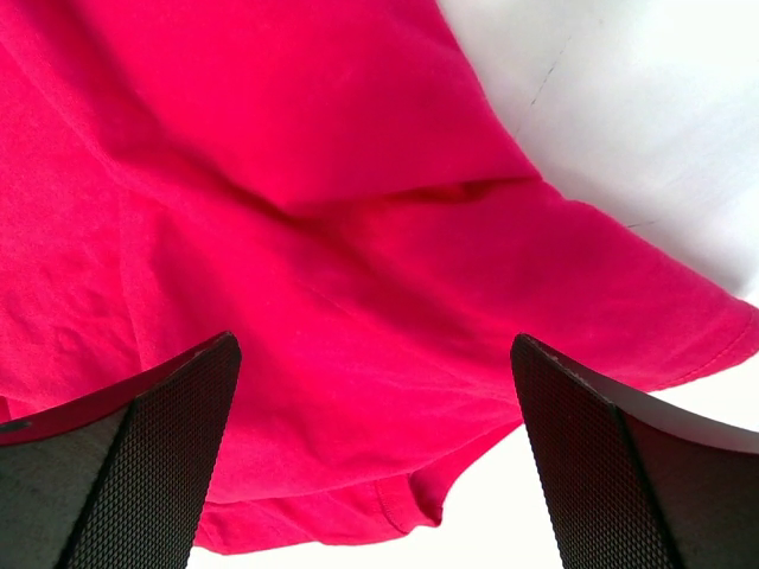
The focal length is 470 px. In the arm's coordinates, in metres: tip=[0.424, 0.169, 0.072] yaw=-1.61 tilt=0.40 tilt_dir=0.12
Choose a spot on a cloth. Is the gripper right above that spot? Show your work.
Cloth: at (297, 177)
Where the gripper would land: (380, 288)
Offset right in the picture ≈ -0.033 m
Offset up in the picture ≈ 0.039 m
Picture right, in the arm's axes = (cos(yaw), sin(yaw)) = (cos(-1.61), sin(-1.61)) = (-0.039, -0.999)
Picture up, in the arm's axes = (-sin(yaw), cos(yaw)) = (0.999, -0.039)
Move = offset right · picture right + offset up · picture up = -0.033 · (-0.039, -0.999) + 0.039 · (0.999, -0.039) = (0.040, 0.031) m
Goal = tip + move = (0.424, 0.169) + (0.040, 0.031) = (0.464, 0.200) m
Distance to move = √(0.040² + 0.031²) = 0.051 m
Lined up (within 0.02 m)? 0.051 ≥ 0.02, so no
